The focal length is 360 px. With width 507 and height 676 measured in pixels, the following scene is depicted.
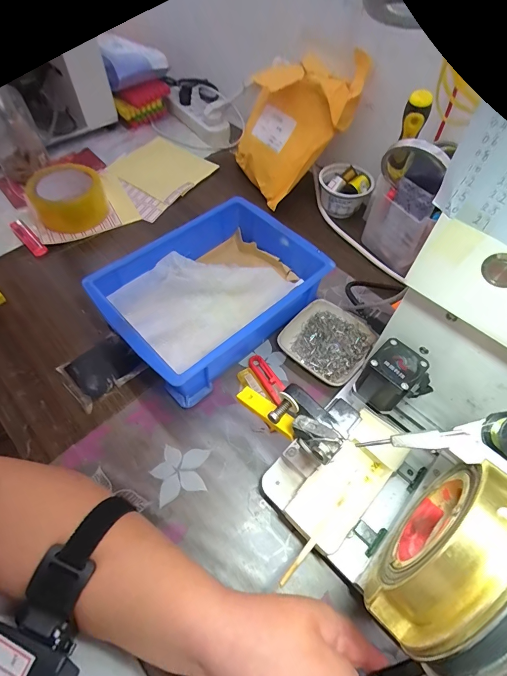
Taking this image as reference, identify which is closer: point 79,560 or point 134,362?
point 79,560

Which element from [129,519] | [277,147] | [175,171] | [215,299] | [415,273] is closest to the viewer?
[415,273]

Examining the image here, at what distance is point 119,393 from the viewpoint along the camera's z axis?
1.335ft

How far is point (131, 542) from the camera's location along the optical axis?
263 millimetres

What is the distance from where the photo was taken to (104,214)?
0.619 metres

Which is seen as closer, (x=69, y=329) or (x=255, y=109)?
(x=69, y=329)

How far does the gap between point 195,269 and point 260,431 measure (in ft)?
0.747

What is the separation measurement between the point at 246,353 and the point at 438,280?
0.814 feet

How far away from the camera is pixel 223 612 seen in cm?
23.4

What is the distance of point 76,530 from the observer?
262 mm

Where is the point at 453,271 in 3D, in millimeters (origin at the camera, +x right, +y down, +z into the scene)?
(121, -40, 214)

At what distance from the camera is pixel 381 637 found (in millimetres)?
303

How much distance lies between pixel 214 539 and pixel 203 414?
0.125 meters

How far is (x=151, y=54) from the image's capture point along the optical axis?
26.14 inches

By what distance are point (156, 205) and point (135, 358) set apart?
0.296 meters

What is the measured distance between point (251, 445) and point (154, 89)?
0.640 metres

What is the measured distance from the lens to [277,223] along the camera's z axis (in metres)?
0.454

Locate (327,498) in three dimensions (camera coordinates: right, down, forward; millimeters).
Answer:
(66, 144, 319)

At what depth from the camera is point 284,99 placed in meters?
0.518

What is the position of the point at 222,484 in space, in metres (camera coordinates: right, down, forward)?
(-0.031, 0.147, 0.355)

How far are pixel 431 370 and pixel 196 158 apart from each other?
2.145ft

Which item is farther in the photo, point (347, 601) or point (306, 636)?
point (347, 601)

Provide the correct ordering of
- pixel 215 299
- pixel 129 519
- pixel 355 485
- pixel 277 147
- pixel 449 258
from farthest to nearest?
pixel 277 147, pixel 215 299, pixel 355 485, pixel 129 519, pixel 449 258
